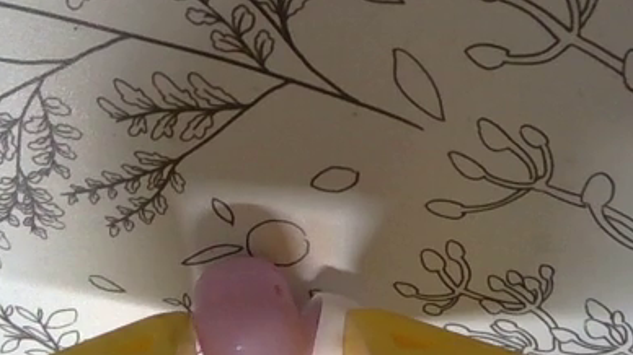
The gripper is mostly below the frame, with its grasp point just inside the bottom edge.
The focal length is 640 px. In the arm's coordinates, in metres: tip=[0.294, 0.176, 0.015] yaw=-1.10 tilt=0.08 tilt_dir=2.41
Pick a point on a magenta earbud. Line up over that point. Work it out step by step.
Magenta earbud: pixel (253, 323)
Where the gripper would land: (270, 339)
Error right in the image ≈ -0.003 m
Error up in the image ≈ 0.006 m
Image right, in the arm's axes = (cos(yaw), sin(yaw)) = (cos(-1.10), sin(-1.10)) = (0.454, -0.891)
Image up, in the arm's axes = (-sin(yaw), cos(yaw)) = (0.891, 0.454)
Move = error right × image right + error up × image up = -0.003 × (0.454, -0.891) + 0.006 × (0.891, 0.454) = (0.004, 0.005) m
Goal = tip + move = (0.294, 0.176) + (0.004, 0.005) = (0.298, 0.181) m
Distance to move = √(0.004² + 0.005²) = 0.006 m
Lined up to begin with (within 0.02 m)? 0.006 < 0.02, so yes
